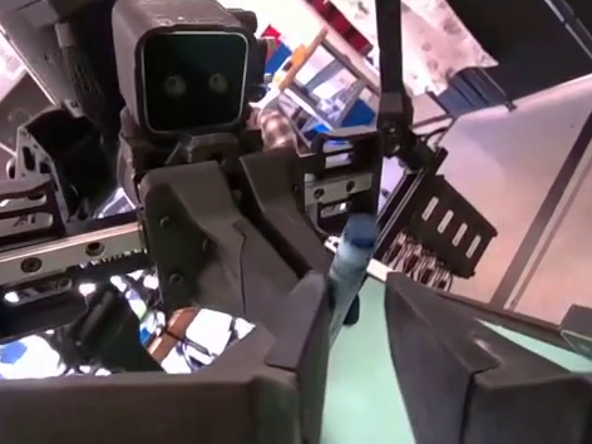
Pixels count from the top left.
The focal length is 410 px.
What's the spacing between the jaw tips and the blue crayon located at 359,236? ~0.019 m
